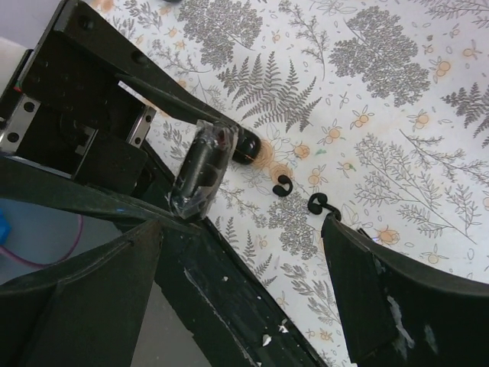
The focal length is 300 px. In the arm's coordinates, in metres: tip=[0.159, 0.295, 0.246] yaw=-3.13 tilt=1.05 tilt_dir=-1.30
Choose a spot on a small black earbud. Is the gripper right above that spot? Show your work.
Small black earbud: at (284, 180)
Spot straight below the gripper: (323, 225)
Gap right in the picture ~ -0.045 m
Gap up in the picture ~ 0.056 m
Picture right, in the arm's axes = (cos(yaw), sin(yaw)) = (cos(-3.13), sin(-3.13)) = (-1.000, -0.012)
Picture up, in the arm's axes = (-sin(yaw), cos(yaw)) = (0.012, -1.000)
Move = gap right * picture right + gap up * picture up = -0.045 * (-1.000, -0.012) + 0.056 * (0.012, -1.000) = (0.046, -0.055) m
New position = tip + move = (0.159, 0.295) + (0.046, -0.055) = (0.205, 0.240) m
Length of the move = sqrt(0.046**2 + (-0.055)**2) = 0.072 m
Lined up (within 0.02 m)? 0.072 >= 0.02, so no
